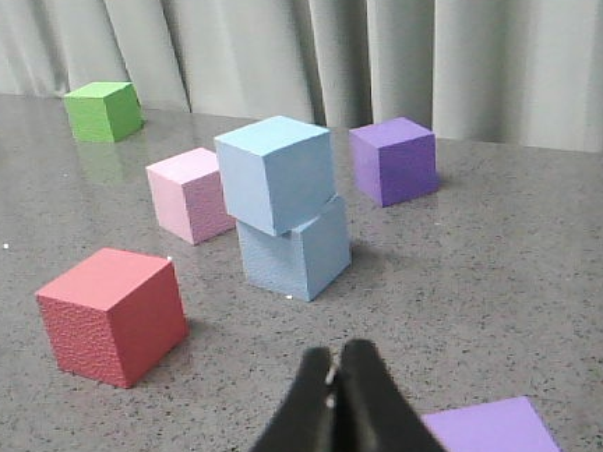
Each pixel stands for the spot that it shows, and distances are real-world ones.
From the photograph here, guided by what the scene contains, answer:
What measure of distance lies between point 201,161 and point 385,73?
28.3 cm

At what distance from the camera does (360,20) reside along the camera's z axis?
81.3 cm

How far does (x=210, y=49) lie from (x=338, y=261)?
1.583 feet

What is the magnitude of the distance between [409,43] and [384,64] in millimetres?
37

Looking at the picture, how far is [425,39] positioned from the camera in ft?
2.578

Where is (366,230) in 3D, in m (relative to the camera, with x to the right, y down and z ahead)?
(0.057, 0.004, 0.596)

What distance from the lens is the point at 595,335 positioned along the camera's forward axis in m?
0.435

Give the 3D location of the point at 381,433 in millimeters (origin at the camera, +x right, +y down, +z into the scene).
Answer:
(10, 25, 84)

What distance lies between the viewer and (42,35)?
3.470 feet

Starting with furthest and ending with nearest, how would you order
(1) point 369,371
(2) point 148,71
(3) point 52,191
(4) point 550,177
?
(2) point 148,71
(3) point 52,191
(4) point 550,177
(1) point 369,371

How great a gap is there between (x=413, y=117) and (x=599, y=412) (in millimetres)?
503

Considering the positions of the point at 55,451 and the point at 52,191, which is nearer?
the point at 55,451

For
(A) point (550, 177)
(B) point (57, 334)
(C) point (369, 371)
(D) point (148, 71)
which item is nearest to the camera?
(C) point (369, 371)

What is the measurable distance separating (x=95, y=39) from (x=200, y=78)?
0.172m

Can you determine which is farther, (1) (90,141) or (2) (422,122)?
(1) (90,141)

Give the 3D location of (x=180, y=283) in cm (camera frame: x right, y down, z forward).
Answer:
(-9.5, 4.6, 55.0)

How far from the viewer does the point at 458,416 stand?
0.305 metres

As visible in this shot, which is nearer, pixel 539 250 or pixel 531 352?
pixel 531 352

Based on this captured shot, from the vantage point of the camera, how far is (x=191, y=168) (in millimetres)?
608

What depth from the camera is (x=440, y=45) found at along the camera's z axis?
734 mm

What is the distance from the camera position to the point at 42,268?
23.65 inches

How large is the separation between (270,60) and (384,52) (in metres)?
0.152

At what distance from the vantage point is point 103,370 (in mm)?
446
